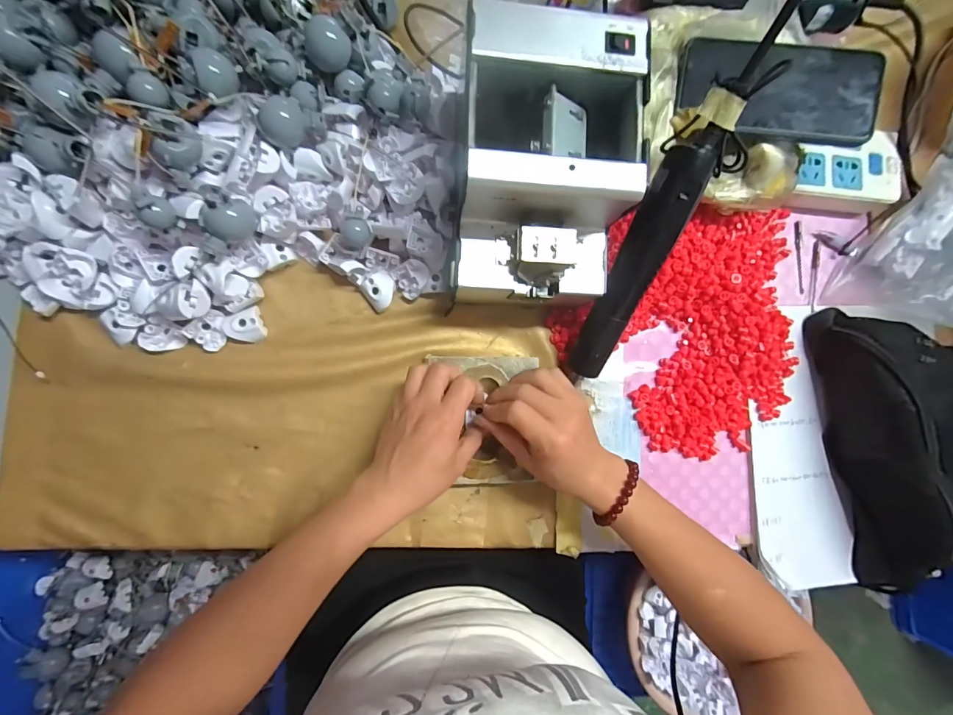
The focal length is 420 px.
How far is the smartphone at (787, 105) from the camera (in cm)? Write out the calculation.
Edges: (677, 83), (879, 101)
Actual size parallel to the image plane ≈ 17.6 cm
Apparent size = √((879 − 677)² + (101 − 83)²) = 203 px
Depth = focal length × actual size / apparent size = 420 × 17.6 / 203 = 36.4 cm
